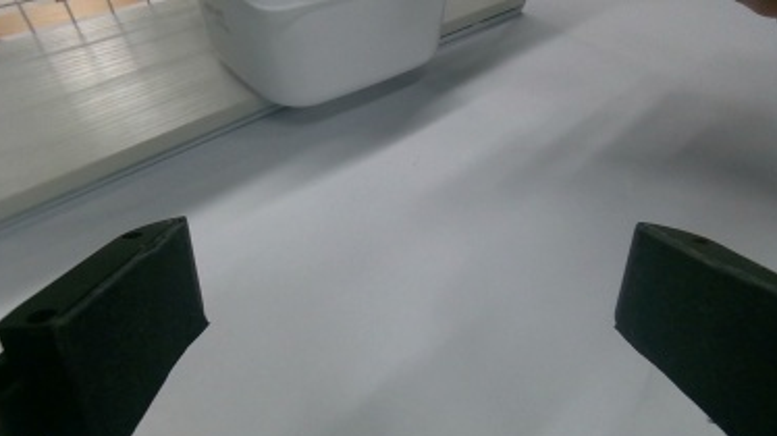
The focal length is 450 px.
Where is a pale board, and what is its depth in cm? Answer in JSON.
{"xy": [73, 115], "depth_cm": 23.3}
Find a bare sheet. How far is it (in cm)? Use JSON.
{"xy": [406, 320], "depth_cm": 17.7}
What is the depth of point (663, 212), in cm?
22.0
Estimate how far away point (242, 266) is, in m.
0.191
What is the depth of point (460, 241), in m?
0.203
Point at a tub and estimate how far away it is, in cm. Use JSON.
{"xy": [323, 40], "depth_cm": 21.9}
